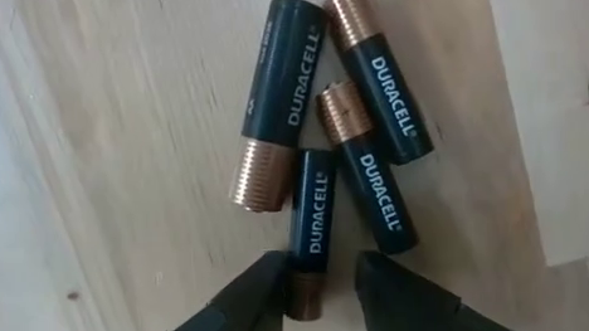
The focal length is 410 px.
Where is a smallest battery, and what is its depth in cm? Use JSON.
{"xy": [315, 188], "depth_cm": 9.7}
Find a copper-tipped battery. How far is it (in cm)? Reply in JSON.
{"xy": [368, 57], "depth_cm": 9.1}
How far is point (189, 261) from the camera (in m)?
0.112
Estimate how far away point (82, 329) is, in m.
0.117
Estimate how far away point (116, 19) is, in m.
0.103
